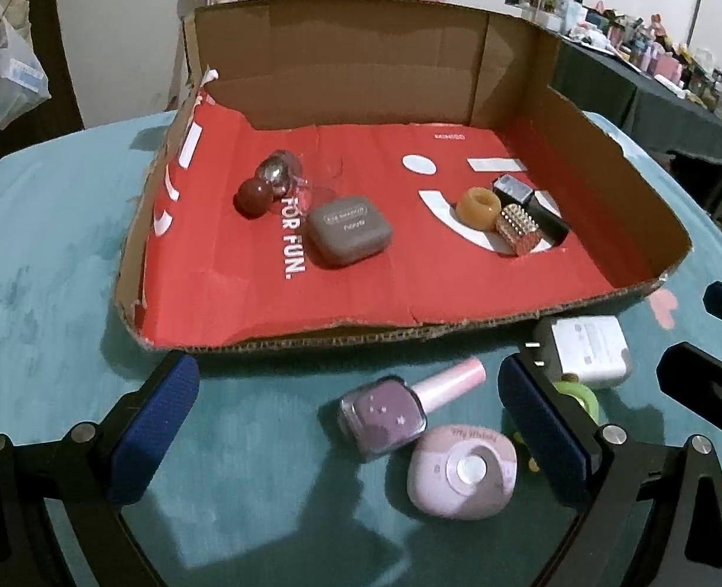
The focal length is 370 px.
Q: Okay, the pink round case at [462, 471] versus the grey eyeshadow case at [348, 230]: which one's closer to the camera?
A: the pink round case
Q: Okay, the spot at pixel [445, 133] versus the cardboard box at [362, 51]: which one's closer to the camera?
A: the cardboard box at [362, 51]
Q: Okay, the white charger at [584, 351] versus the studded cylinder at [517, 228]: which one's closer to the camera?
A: the white charger
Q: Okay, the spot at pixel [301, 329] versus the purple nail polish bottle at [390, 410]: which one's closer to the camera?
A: the purple nail polish bottle at [390, 410]
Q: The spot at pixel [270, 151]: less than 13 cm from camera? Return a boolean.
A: false
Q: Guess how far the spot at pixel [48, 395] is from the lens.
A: approx. 15.4 cm
